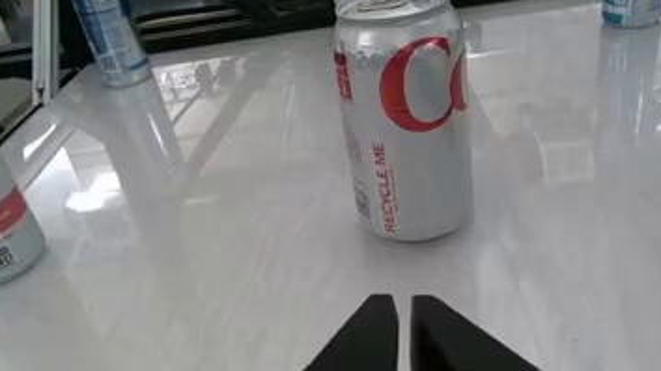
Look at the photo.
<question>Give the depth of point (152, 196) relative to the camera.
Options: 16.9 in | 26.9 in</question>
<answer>16.9 in</answer>
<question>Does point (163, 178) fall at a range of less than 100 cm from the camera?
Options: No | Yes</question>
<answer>Yes</answer>
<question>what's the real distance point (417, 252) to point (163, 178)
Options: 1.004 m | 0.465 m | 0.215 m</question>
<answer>0.215 m</answer>
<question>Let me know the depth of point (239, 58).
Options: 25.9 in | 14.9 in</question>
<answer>25.9 in</answer>
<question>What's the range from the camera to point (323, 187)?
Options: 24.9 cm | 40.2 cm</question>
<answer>40.2 cm</answer>
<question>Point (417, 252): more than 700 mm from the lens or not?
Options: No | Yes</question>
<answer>No</answer>
